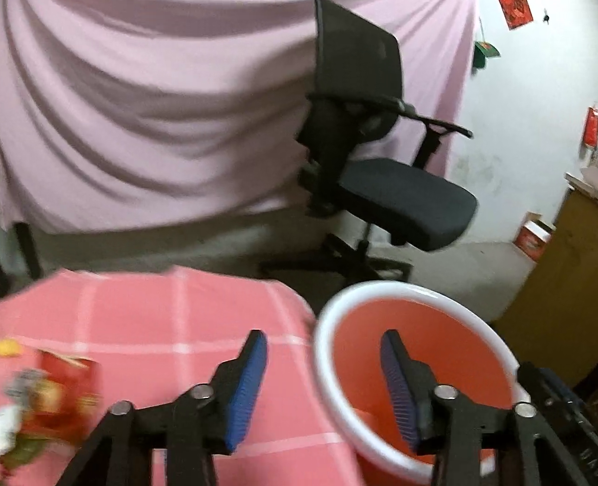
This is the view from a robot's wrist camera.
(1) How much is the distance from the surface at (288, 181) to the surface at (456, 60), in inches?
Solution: It's about 34.9 inches.
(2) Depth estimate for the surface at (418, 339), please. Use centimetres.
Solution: That's 37.8 centimetres.
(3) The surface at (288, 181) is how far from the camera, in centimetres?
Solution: I'd estimate 99.7 centimetres.
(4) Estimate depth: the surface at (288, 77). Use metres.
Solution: It's 0.796 metres away.
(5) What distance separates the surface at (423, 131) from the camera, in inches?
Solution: About 39.6 inches from the camera.
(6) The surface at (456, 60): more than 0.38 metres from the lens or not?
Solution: yes
